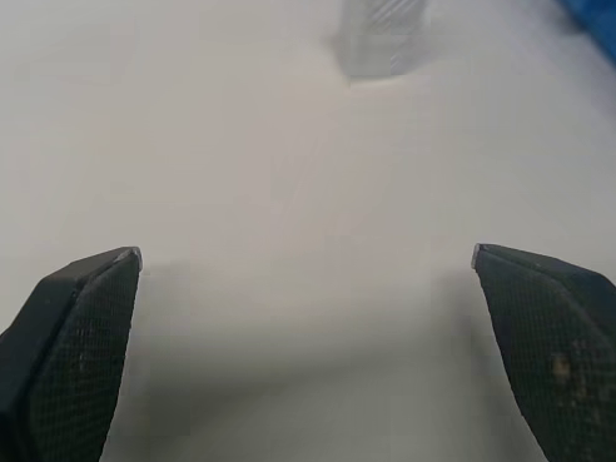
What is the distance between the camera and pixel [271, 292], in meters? 0.113 m
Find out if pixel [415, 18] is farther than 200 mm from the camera No
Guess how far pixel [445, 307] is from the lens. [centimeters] 11.3 cm
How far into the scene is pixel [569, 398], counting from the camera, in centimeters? 7.4 cm
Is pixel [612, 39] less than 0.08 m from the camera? No
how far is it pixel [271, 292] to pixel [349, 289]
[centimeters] 1.8 cm
